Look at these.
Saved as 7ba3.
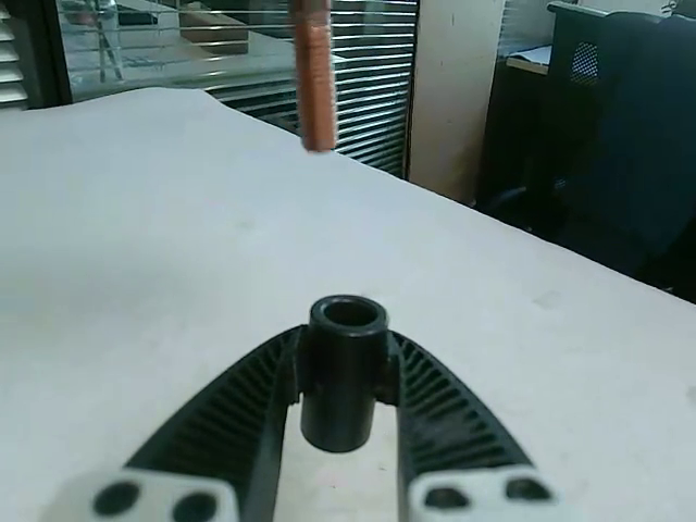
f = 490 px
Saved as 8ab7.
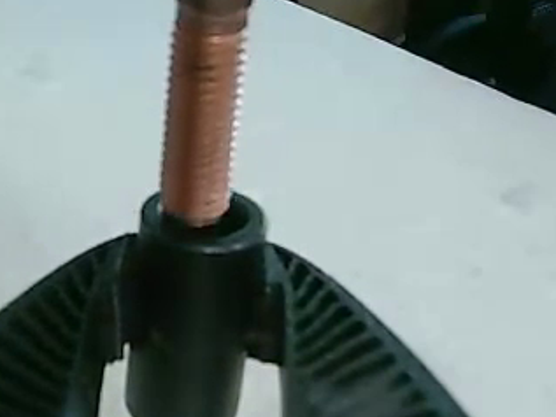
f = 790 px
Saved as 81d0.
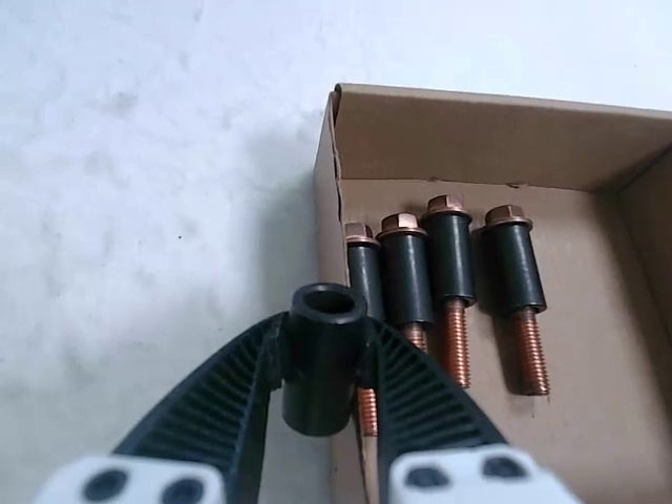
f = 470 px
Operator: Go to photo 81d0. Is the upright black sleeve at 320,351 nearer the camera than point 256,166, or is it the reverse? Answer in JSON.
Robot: {"estimate": "upright black sleeve at 320,351"}
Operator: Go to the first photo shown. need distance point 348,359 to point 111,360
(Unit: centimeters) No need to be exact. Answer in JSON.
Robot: {"estimate_cm": 20}
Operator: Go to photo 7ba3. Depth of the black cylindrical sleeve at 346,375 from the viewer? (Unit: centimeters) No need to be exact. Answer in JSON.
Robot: {"estimate_cm": 12}
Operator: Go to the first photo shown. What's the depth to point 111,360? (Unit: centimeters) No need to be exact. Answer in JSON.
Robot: {"estimate_cm": 26}
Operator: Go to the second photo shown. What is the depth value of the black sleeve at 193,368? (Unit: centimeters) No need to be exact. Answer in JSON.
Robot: {"estimate_cm": 13}
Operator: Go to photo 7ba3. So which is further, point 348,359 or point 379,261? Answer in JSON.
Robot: {"estimate": "point 379,261"}
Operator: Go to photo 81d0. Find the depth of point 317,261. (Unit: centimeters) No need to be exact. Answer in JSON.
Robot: {"estimate_cm": 19}
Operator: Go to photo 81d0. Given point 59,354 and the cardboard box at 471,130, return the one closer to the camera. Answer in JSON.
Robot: {"estimate": "point 59,354"}
